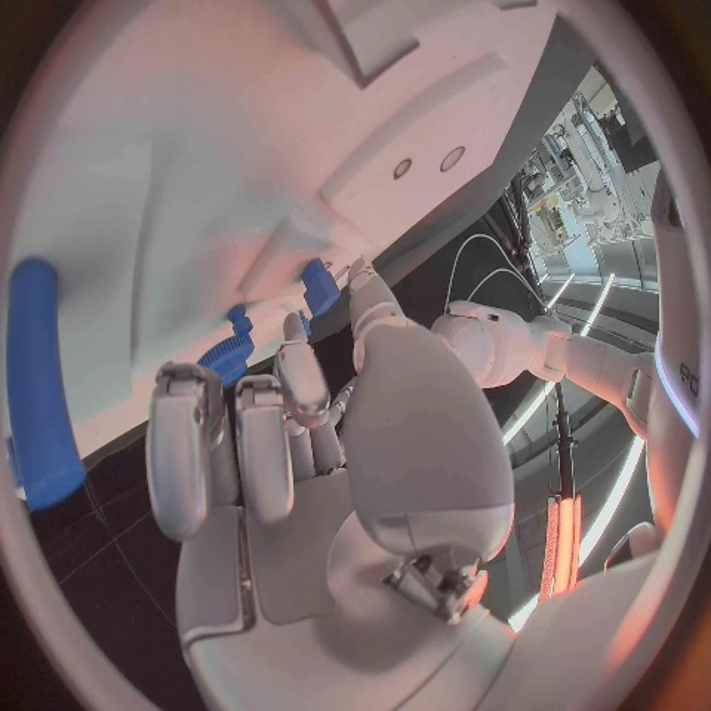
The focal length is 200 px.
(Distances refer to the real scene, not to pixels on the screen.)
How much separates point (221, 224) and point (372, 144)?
0.230 ft

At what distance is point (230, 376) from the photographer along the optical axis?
0.549 ft

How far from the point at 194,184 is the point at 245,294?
0.229 feet

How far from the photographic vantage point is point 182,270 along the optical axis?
0.206 ft

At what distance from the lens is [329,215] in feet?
0.343

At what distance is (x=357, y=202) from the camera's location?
98 millimetres

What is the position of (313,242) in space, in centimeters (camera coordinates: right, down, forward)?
(-2.1, -5.4, 11.1)

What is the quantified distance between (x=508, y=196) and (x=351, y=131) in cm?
75.7

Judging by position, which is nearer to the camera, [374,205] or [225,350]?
[374,205]

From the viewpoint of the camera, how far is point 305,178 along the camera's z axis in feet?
0.235

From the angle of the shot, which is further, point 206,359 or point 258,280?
point 206,359

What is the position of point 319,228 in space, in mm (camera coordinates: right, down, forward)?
(-17, -59, 106)

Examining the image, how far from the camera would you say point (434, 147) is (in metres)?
0.084

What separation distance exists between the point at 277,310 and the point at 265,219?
11.0cm

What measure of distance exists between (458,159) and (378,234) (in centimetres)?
8.4

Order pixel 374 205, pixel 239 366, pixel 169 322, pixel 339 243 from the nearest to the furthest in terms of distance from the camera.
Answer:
1. pixel 169 322
2. pixel 374 205
3. pixel 339 243
4. pixel 239 366

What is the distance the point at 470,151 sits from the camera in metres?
0.108

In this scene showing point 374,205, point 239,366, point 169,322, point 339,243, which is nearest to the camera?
point 169,322

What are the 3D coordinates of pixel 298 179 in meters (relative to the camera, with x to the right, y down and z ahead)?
(-0.021, -0.059, 0.070)

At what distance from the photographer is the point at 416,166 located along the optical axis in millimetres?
94

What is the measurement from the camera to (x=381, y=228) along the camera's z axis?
15.4 centimetres

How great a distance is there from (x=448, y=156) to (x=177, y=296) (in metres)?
0.170

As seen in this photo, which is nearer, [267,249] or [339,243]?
[267,249]
